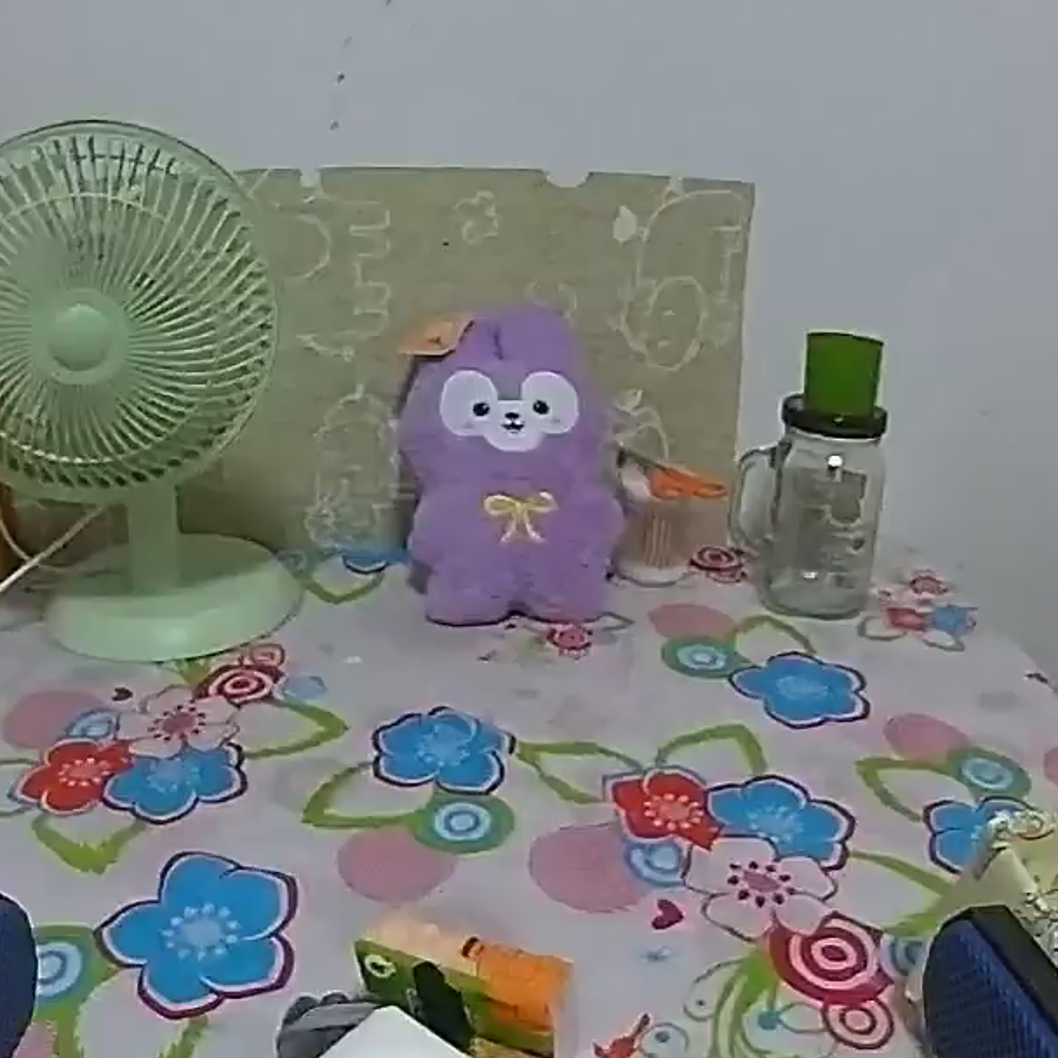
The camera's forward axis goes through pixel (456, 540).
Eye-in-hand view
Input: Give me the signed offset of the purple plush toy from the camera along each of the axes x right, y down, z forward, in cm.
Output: 2.5, -8.1, 68.8
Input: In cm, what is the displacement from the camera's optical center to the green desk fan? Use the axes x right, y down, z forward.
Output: -19.6, -11.6, 53.2
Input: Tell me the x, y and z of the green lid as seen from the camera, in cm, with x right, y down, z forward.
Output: 24.2, -14.0, 66.1
